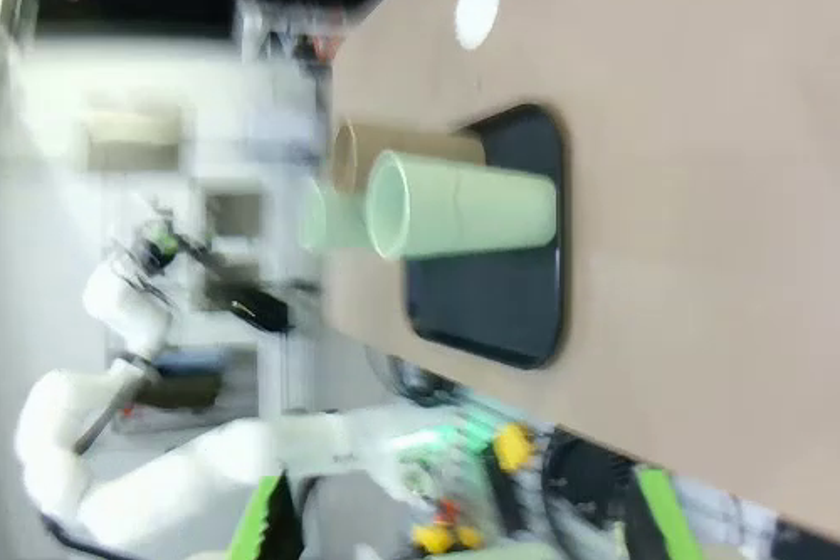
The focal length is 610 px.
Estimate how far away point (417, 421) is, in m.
1.075
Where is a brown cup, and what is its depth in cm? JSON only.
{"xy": [358, 142], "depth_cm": 57.3}
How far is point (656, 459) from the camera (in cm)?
46.4
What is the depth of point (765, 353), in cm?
37.2
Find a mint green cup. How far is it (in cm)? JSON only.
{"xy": [430, 207], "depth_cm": 47.5}
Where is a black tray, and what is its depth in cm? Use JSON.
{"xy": [489, 305], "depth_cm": 67.1}
